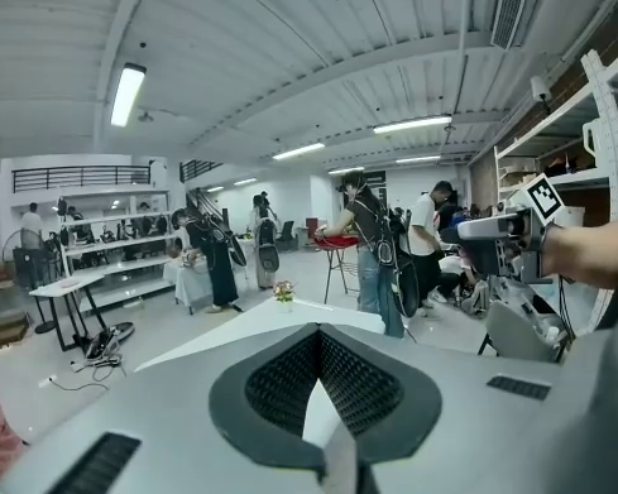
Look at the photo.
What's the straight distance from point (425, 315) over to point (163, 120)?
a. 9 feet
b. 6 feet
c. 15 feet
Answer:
c
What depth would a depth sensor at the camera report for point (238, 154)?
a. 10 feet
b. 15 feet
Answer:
b
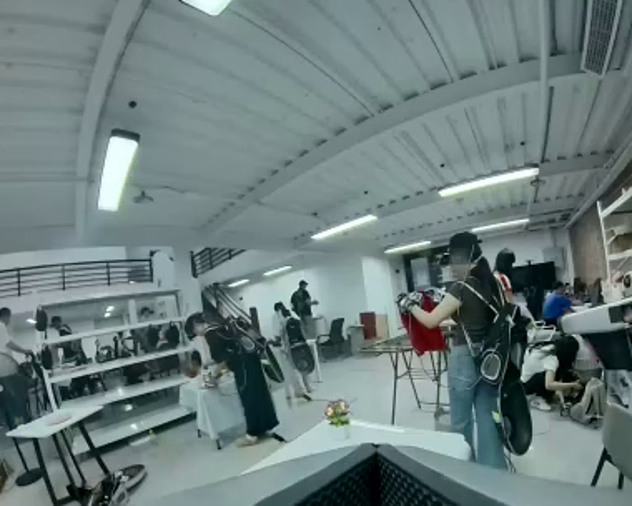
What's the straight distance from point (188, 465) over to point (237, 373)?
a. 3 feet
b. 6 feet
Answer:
a
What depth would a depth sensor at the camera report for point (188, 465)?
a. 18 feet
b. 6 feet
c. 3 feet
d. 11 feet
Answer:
b
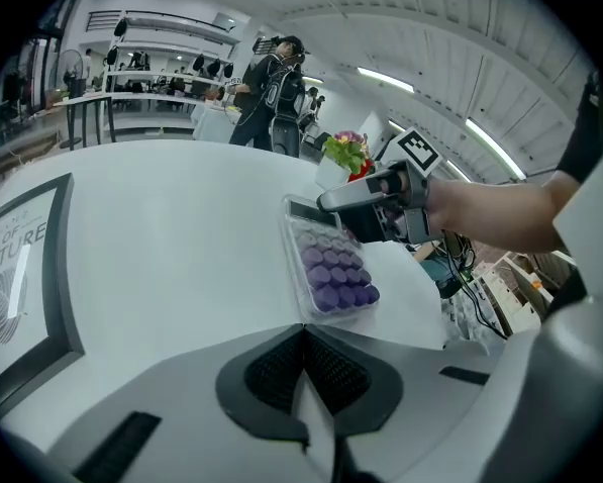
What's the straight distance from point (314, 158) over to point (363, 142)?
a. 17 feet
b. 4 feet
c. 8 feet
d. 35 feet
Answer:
a
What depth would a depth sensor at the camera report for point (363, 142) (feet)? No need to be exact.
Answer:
1 foot.
